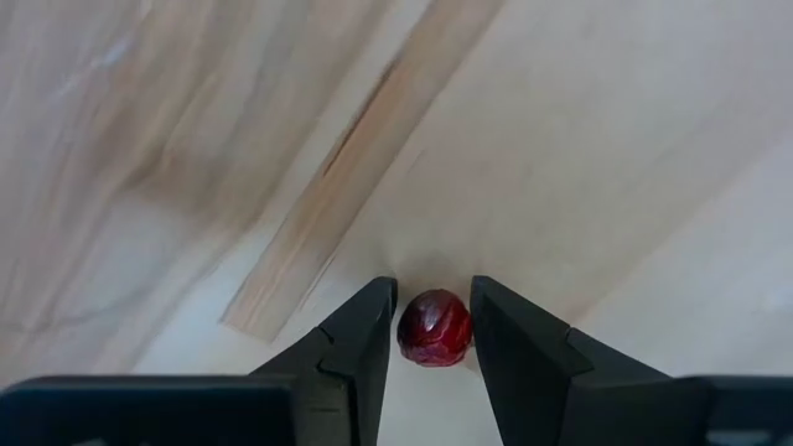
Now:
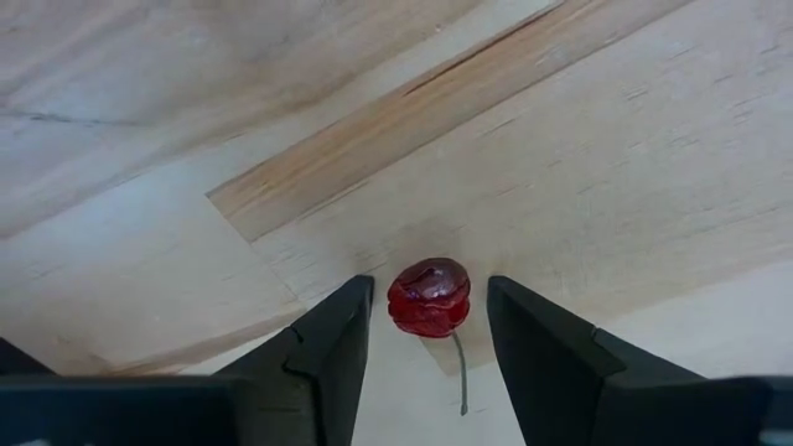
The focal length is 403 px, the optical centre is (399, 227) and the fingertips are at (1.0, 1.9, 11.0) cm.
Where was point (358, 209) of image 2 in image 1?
[342, 278]
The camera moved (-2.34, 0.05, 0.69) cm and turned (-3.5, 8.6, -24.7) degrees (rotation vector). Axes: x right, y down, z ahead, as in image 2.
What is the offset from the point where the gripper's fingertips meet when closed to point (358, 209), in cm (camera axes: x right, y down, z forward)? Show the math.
Same point in image 1: (342, 278)
Lens distortion: small
With the camera's turn undone = (342, 278) rotated by (3.5, -8.6, 24.7) degrees = (269, 213)
Disparity in x = 269 - 358 = -89 px
Pixels from centre = 269 - 399 = -130 px
Depth = (focal length * move right - pixels from centre * move ahead) / disparity = (403 * (-2.34) - (-130) * 0.69) / (-89) = (-943.02 - (-89.7)) / (-89) = -853.32 / (-89) = 9.6 cm
Right of the camera = (x - centre x) * depth / focal length = (358 - 399) * 9.6 / 403 = -1.0 cm
Down from the camera = (y - centre y) * depth / focal length = (209 - 227) * 9.6 / 403 = -0.4 cm
Offset = (right, down, depth) - fingertips = (-1.0, -0.4, 9.6) - (1.0, 1.9, 11.0) = (-2.0, -2.3, -1.4) cm
Between the fingers? no
